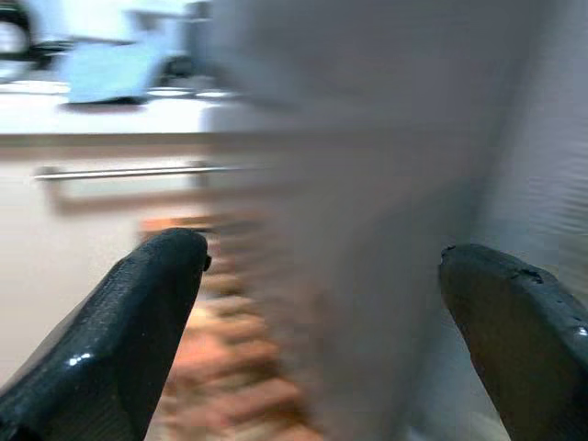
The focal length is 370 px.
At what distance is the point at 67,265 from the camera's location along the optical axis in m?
0.510

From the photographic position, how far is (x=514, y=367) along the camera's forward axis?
0.072 metres

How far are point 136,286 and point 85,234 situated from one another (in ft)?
1.649

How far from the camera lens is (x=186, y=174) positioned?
518 mm

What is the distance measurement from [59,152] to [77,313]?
1.526 feet

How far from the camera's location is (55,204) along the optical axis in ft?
1.541

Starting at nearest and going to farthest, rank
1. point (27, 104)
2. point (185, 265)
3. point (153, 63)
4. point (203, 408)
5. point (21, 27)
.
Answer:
point (185, 265) < point (203, 408) < point (27, 104) < point (153, 63) < point (21, 27)

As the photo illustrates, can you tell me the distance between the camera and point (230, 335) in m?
0.361

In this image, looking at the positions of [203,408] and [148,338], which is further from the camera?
[203,408]

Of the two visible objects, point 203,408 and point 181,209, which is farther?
point 181,209

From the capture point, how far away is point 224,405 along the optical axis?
0.308 meters

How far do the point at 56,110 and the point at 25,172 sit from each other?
0.088 metres

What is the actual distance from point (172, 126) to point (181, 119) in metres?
0.014

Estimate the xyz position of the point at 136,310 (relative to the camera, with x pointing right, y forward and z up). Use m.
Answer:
(-0.027, 0.063, -0.016)

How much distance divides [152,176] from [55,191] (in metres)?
0.115

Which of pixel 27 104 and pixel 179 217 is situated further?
pixel 179 217

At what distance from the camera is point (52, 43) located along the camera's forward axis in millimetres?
746

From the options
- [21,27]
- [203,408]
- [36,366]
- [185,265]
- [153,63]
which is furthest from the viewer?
[21,27]

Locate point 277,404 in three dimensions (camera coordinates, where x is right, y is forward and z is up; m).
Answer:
(-0.014, 0.310, -0.158)

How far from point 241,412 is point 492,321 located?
278 mm

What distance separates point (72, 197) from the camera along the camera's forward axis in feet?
1.554

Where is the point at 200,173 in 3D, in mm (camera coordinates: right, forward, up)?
(-129, 521, 58)

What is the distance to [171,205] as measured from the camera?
0.533m
